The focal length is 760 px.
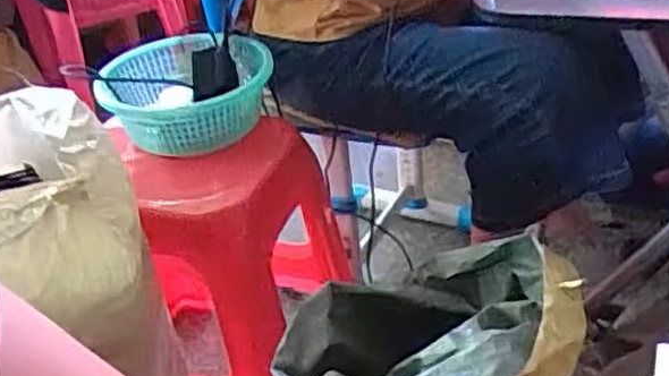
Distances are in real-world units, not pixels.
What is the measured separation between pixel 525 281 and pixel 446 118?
0.296 metres

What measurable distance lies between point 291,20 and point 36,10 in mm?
1554

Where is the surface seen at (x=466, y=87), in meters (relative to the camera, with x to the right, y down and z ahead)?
(0.185, -0.140, 1.061)

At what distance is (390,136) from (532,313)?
46.4 centimetres

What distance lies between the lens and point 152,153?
3.385 ft

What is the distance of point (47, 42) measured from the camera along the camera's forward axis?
2.473 meters

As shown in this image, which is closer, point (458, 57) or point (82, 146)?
point (82, 146)

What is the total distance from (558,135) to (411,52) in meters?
0.242

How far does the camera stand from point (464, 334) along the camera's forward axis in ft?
2.487

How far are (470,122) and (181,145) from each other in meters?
0.409

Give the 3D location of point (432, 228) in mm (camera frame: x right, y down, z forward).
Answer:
(210, 86, 1617)

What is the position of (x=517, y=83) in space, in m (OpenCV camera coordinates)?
(0.249, -0.142, 1.030)

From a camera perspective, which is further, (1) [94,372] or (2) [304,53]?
(2) [304,53]

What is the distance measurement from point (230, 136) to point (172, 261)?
0.188 meters

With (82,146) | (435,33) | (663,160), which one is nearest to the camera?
(82,146)

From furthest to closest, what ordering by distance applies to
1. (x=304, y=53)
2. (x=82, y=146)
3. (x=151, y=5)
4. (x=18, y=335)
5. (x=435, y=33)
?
(x=151, y=5) → (x=304, y=53) → (x=435, y=33) → (x=82, y=146) → (x=18, y=335)

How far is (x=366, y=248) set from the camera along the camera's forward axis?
1.493m

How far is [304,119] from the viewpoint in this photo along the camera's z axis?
123.3 centimetres

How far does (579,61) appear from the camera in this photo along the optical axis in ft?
3.249

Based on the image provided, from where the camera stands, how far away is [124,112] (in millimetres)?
1010

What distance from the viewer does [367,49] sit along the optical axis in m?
1.070

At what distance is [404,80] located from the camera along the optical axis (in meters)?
1.087

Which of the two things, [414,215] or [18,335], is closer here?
[18,335]
